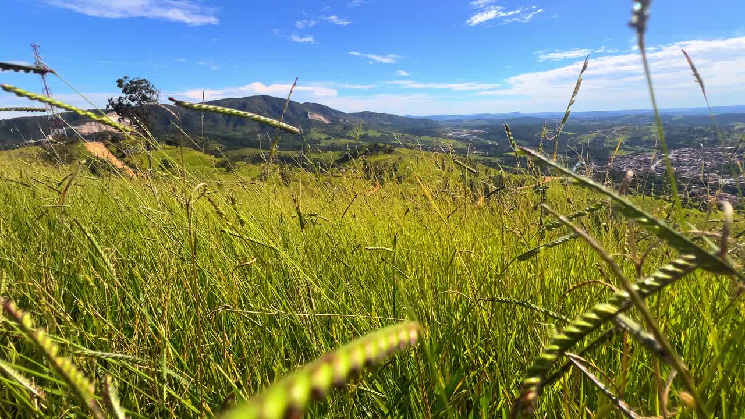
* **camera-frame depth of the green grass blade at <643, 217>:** 20.2cm
